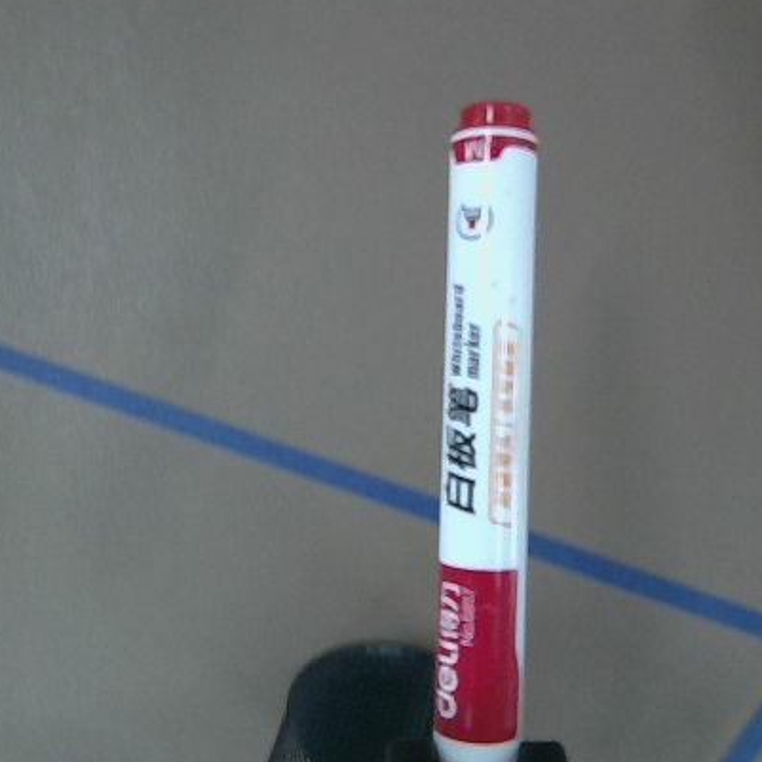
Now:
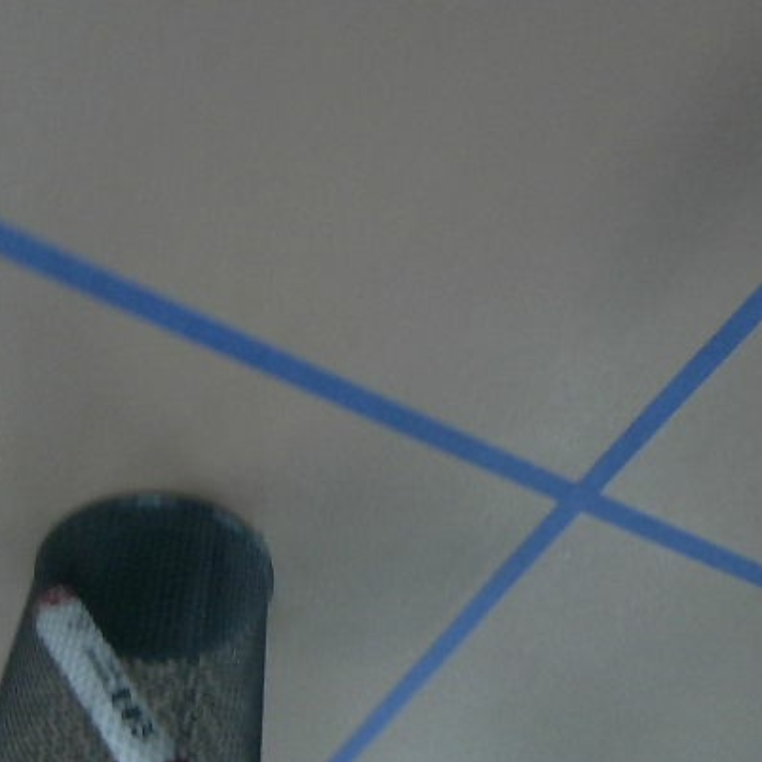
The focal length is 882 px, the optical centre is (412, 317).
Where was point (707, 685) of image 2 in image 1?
out of view
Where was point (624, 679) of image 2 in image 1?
out of view
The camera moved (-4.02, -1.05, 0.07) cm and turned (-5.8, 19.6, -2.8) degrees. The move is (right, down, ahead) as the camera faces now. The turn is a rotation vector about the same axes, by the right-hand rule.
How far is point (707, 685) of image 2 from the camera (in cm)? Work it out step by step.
Match in image 1: out of view, so can't triangulate
Depth by eye: about 39.5 cm
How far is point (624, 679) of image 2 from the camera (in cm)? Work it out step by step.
Match in image 1: out of view, so can't triangulate
Depth by eye: about 38.6 cm
